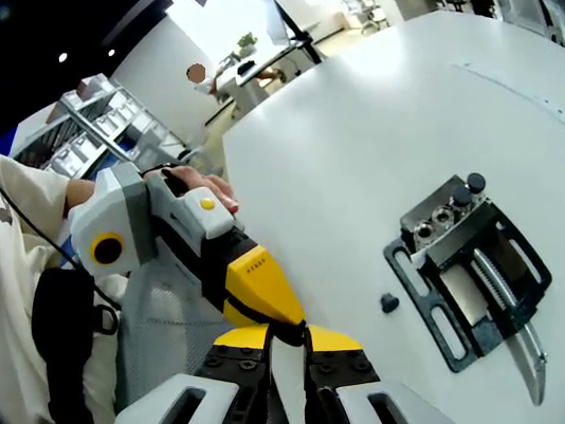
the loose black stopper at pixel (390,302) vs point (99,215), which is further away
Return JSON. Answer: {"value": "loose black stopper at pixel (390,302)"}
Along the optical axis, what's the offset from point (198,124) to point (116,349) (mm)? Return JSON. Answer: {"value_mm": -4062}
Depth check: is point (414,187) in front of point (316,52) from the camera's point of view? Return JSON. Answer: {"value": true}
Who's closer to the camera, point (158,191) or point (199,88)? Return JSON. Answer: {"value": "point (158,191)"}
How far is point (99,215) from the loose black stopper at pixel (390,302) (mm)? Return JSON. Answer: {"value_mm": 242}
